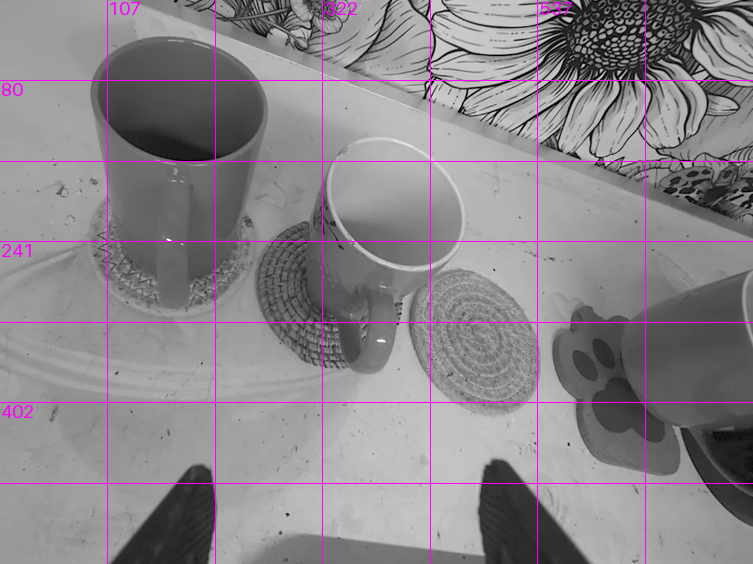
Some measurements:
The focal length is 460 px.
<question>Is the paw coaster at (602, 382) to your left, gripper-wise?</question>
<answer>No</answer>
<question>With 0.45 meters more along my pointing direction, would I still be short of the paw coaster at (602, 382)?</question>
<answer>No</answer>
